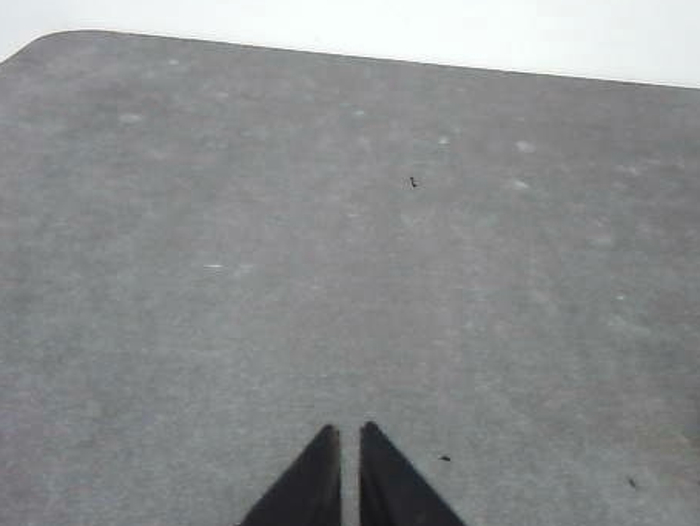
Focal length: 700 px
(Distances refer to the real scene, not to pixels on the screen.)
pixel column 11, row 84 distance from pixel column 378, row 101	29.4 centimeters
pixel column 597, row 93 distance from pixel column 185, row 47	39.5 centimeters
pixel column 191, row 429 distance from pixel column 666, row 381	21.4 centimeters
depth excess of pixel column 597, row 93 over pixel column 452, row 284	29.8 centimeters
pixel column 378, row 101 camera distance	60.5 centimeters
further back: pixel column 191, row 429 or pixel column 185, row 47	pixel column 185, row 47
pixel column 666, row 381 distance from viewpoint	32.3 centimeters
